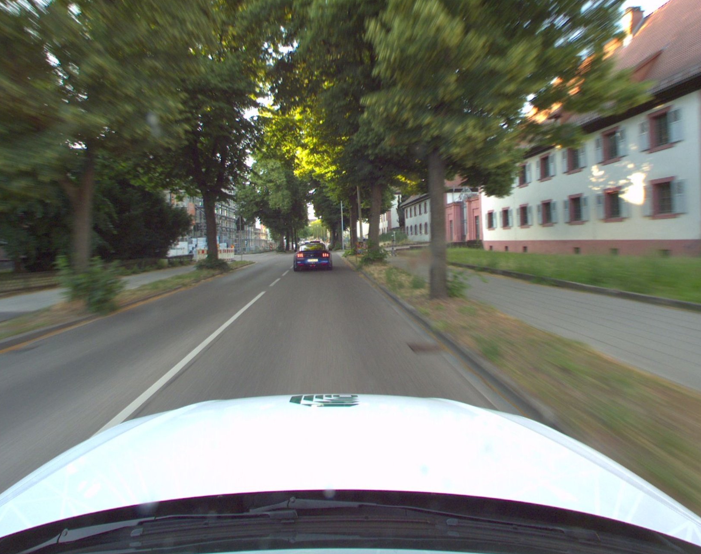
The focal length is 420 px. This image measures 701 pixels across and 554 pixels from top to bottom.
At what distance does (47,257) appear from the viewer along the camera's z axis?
21.3 metres

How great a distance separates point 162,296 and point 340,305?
657cm

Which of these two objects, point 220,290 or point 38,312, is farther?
point 220,290

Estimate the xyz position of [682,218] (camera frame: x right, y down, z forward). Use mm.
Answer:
(13656, -2469, 18292)

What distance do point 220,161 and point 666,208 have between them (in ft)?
71.1

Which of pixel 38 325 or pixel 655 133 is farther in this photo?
pixel 655 133

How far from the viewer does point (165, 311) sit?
9.98 m

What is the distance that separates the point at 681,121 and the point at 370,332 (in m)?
18.3

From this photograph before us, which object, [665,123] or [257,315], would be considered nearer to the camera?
[257,315]

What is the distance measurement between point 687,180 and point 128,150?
20783 millimetres

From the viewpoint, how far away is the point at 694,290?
9017 mm

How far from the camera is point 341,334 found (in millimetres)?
7151

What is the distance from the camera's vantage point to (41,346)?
678 cm

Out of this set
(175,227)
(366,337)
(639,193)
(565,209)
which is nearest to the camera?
(366,337)

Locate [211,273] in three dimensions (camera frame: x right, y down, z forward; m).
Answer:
(-6.84, -0.16, 19.81)

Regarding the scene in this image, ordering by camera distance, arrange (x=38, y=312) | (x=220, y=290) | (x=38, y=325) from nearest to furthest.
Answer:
(x=38, y=325)
(x=38, y=312)
(x=220, y=290)

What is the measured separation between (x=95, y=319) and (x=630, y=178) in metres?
23.2

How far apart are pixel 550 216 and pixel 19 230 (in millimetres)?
30221

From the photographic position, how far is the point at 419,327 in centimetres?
754

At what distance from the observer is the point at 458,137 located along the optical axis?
801 centimetres

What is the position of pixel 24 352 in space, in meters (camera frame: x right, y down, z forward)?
(-5.20, 1.19, 6.36)

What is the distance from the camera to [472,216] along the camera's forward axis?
139 feet

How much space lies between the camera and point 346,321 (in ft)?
26.5
